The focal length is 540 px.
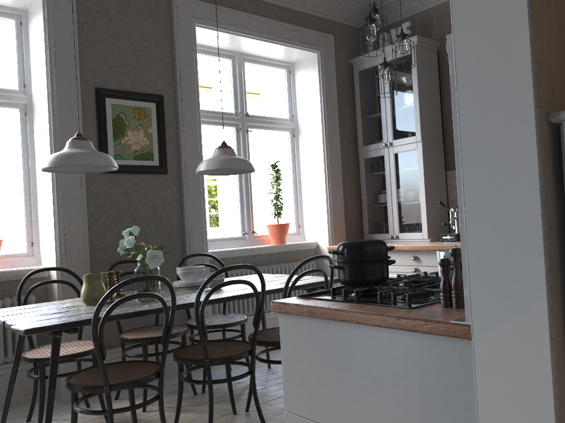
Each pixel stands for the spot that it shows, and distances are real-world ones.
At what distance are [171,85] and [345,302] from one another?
3.14 metres

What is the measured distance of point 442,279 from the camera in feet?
4.67

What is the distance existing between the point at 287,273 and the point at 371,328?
3.64m

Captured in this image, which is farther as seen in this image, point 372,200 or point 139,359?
point 372,200

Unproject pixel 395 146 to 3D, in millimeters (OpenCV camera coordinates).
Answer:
(1090, -631, 5124)

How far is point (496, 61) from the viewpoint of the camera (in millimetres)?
1069

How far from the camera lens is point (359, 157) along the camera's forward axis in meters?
5.49

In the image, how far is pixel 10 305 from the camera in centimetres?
371

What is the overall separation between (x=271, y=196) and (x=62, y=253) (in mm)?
6286

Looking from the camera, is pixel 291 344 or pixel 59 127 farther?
pixel 59 127

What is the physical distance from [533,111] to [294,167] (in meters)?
4.56

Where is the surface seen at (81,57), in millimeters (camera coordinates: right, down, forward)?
(-1412, -1089, 3876)

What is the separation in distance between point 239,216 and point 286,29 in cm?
181

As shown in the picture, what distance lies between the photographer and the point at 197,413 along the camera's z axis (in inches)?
128

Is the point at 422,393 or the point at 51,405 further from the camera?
the point at 51,405

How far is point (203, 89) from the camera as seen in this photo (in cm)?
908

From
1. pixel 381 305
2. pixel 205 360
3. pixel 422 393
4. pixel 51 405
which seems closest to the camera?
pixel 422 393

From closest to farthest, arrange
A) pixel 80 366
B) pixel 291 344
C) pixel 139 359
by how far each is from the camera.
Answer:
pixel 291 344 < pixel 80 366 < pixel 139 359

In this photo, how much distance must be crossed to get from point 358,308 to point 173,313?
1310mm

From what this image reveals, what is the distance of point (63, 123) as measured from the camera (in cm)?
375

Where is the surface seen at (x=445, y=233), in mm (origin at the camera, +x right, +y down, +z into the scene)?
(1544, 207, 5014)

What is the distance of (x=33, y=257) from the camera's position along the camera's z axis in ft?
13.0

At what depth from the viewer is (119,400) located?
361 cm
